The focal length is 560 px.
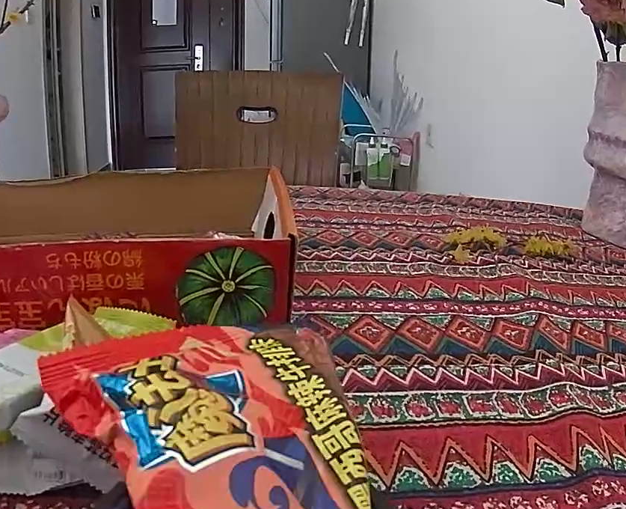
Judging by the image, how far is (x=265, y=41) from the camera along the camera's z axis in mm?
4464

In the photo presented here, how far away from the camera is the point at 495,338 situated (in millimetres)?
370

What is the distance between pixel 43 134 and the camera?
3.19 meters

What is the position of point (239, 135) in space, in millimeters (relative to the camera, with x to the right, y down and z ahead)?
(-164, -279, 1275)

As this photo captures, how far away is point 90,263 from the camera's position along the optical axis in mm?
302

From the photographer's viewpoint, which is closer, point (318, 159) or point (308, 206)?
point (308, 206)

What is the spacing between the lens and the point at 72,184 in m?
0.50

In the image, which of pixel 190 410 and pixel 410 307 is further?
pixel 410 307

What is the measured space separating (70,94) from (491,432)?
3.98 m

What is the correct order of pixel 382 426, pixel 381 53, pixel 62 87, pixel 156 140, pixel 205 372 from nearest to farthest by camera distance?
pixel 205 372
pixel 382 426
pixel 381 53
pixel 62 87
pixel 156 140

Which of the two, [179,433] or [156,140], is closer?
[179,433]

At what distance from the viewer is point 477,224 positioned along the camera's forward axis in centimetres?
66.8

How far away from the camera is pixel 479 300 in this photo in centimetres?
43.2

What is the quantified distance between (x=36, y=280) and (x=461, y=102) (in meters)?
1.61

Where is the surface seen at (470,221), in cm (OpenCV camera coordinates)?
(19.4, -4.5, 66.8)

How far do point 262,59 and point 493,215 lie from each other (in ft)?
13.62

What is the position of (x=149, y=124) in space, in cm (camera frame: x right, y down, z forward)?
(-137.2, -116.6, 462.1)

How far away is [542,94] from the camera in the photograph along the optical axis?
116.5 cm

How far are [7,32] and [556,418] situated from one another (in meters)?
3.22

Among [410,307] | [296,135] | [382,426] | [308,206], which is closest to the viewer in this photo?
[382,426]

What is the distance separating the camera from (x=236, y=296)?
0.32 metres

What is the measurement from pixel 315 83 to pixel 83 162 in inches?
115.52

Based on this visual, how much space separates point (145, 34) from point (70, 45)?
95.6cm
